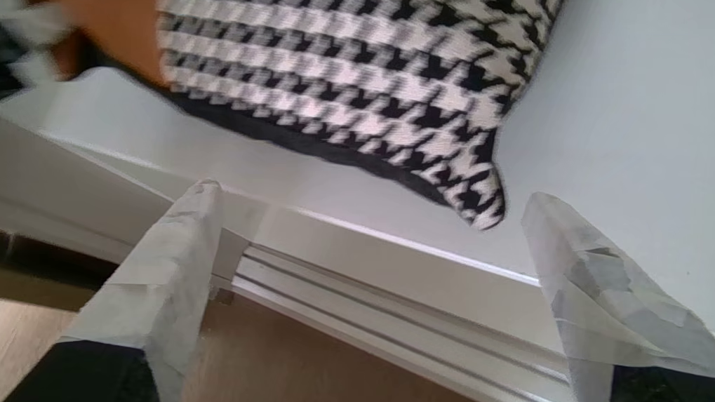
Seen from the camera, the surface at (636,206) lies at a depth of 9.4 in.
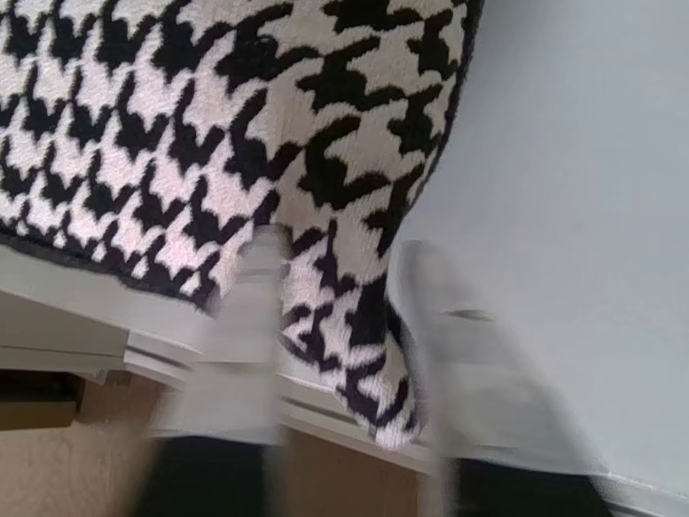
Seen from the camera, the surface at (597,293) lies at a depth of 7.4 in.
